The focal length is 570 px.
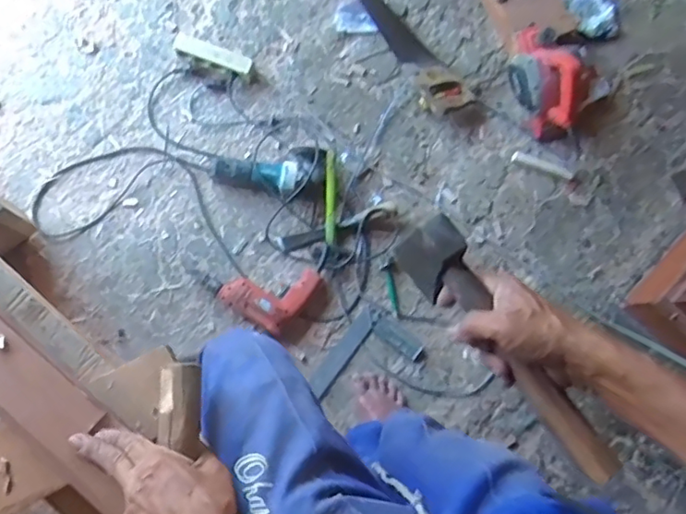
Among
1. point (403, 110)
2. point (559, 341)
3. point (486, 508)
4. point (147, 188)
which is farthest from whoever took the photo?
point (403, 110)

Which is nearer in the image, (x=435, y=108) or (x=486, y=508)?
(x=486, y=508)

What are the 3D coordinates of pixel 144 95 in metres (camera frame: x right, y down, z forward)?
(-0.483, -0.392, 1.326)

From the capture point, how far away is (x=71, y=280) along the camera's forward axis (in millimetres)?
1226

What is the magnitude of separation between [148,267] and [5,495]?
78.3 centimetres

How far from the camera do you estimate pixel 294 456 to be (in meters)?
0.499

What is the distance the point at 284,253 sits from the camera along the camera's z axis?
131.6 cm

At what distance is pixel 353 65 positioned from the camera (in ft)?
4.628

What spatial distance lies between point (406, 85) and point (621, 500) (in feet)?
3.416

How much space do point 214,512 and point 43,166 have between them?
1.090 metres

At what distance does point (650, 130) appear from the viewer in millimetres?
1507

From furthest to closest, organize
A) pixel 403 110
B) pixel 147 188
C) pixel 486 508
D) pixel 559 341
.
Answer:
pixel 403 110 > pixel 147 188 > pixel 486 508 > pixel 559 341

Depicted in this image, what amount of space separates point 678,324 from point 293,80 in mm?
999

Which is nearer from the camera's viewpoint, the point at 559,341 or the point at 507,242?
the point at 559,341

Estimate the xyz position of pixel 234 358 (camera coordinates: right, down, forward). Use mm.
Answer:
(-113, 104, 577)

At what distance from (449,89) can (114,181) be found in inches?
32.56

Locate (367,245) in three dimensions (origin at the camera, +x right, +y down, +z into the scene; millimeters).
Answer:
(52, -27, 1339)

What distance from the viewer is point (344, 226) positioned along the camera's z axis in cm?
133.0

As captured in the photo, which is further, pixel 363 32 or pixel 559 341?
pixel 363 32

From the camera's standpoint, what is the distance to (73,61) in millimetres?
1305

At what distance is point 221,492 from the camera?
455mm

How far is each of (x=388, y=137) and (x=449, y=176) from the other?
0.567ft

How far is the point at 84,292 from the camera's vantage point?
4.020ft
